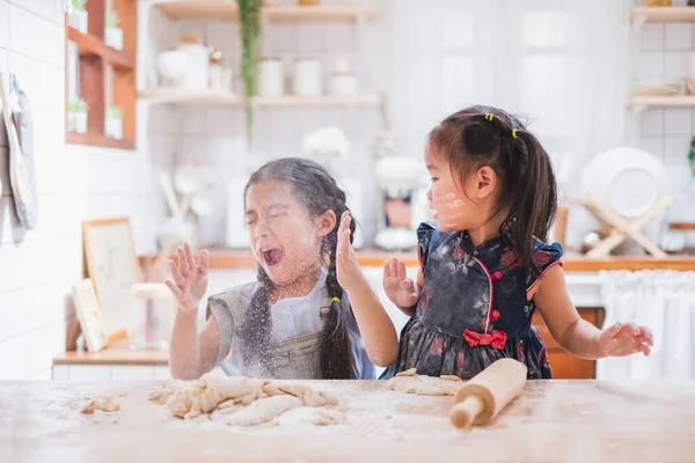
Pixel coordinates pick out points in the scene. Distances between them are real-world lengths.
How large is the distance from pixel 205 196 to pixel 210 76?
0.37 m

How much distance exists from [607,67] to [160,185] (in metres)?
1.38

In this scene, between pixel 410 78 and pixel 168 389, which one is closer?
pixel 168 389

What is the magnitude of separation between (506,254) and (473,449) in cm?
40

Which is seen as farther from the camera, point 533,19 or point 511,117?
point 533,19

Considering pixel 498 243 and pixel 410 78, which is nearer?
pixel 498 243

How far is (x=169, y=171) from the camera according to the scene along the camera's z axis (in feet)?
7.73

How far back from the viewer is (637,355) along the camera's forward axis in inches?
83.9

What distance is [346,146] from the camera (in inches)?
89.2

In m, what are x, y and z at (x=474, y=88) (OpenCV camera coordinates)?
(0.38, -0.43, 2.39)

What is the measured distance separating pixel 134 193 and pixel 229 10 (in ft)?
2.13

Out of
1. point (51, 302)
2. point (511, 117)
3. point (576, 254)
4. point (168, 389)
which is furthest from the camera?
point (576, 254)

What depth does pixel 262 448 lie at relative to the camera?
0.66 meters

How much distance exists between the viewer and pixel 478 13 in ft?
7.68

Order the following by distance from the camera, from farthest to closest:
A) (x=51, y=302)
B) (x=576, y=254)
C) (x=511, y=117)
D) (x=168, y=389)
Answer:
(x=576, y=254) > (x=51, y=302) > (x=511, y=117) > (x=168, y=389)

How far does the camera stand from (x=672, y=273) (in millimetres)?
2117

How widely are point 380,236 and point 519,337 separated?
1188 mm

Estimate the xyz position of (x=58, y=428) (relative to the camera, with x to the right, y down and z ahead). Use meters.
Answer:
(-0.26, 0.18, 0.71)

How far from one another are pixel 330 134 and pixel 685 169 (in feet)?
4.02

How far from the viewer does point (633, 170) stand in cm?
219

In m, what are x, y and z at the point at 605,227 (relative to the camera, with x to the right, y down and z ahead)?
(0.76, -0.01, 2.34)

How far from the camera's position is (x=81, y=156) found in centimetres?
177

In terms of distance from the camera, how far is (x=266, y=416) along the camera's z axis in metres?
0.74
